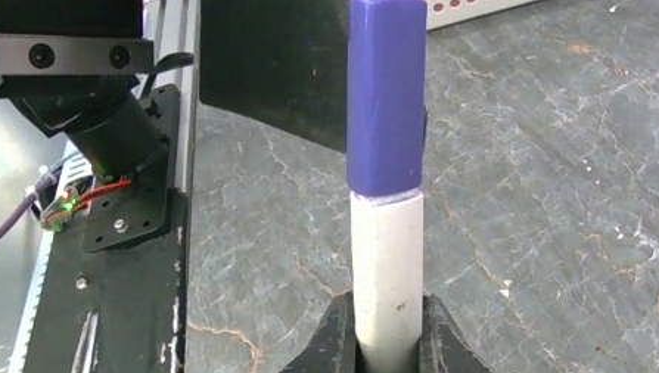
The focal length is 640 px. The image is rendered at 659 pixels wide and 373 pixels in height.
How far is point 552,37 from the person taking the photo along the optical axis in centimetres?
52.1

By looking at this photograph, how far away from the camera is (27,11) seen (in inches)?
6.79

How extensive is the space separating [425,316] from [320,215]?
0.34 metres

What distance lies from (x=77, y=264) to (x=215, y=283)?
0.13 m

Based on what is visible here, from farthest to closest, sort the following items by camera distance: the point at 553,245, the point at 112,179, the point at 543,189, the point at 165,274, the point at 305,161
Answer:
the point at 112,179
the point at 305,161
the point at 165,274
the point at 543,189
the point at 553,245

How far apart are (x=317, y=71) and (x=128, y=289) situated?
37.4cm

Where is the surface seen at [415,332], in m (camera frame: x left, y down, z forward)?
(-0.015, 0.026, 0.110)

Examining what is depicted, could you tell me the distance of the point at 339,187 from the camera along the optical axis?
481 millimetres

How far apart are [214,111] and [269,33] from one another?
46.1cm

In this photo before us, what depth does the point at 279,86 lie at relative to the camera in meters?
0.16

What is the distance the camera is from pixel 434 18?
0.57 m

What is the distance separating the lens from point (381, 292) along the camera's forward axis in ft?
0.35

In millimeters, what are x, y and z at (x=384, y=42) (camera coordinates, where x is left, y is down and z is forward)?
(-8, -21, 96)

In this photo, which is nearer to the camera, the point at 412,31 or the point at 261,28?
the point at 412,31

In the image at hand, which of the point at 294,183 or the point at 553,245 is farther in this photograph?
the point at 294,183

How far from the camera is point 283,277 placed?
438 mm

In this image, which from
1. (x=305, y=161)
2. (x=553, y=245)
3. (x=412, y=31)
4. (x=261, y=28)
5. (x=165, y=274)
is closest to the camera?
(x=412, y=31)

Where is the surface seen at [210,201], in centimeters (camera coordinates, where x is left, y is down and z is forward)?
(9.3, 1.3, 52.0)

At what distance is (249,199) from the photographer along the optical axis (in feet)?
1.66

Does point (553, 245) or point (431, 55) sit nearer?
point (553, 245)

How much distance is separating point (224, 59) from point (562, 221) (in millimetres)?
286

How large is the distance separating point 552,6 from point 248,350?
1.269 ft

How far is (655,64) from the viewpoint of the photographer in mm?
460
